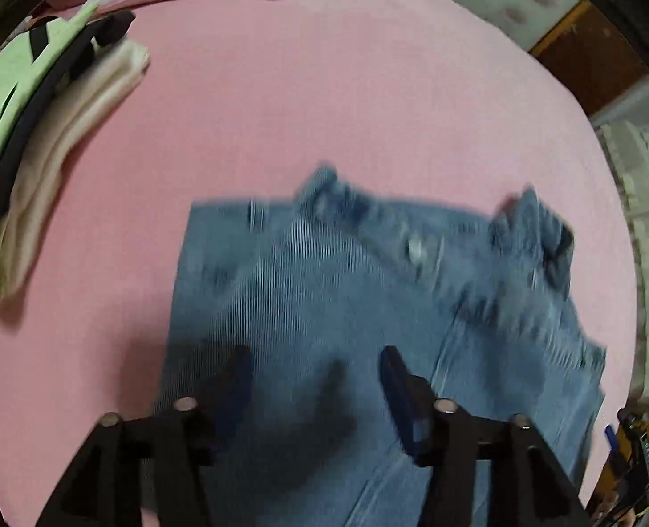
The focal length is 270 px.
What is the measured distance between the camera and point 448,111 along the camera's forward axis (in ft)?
0.818

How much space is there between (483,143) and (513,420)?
0.294m

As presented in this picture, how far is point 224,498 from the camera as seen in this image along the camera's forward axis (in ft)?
0.382

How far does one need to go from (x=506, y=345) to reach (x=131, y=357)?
0.289 m

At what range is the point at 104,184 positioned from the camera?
15.6cm

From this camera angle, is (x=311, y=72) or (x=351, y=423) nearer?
(x=351, y=423)

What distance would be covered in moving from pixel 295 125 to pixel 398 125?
9.4 cm

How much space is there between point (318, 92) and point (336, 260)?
0.157 m

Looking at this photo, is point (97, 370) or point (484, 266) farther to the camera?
point (484, 266)

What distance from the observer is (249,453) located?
0.131 metres

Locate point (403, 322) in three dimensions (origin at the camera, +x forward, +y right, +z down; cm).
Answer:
(17.4, 5.3, 3.9)

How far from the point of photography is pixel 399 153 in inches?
8.24

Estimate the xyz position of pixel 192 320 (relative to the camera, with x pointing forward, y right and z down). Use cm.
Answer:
(14.3, -7.6, 3.2)

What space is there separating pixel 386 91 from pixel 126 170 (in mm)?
246

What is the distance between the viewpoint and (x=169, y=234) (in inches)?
6.03

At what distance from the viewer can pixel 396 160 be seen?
0.206m

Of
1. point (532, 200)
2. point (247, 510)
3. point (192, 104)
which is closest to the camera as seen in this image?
point (247, 510)

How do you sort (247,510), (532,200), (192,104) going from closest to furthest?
(247,510), (192,104), (532,200)

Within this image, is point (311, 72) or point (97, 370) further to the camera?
point (311, 72)

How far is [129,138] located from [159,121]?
0.095 ft

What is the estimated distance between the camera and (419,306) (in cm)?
18.0

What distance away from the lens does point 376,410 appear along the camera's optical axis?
0.509 feet

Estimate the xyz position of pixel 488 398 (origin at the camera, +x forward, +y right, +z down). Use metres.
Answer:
(0.177, 0.138, 0.108)
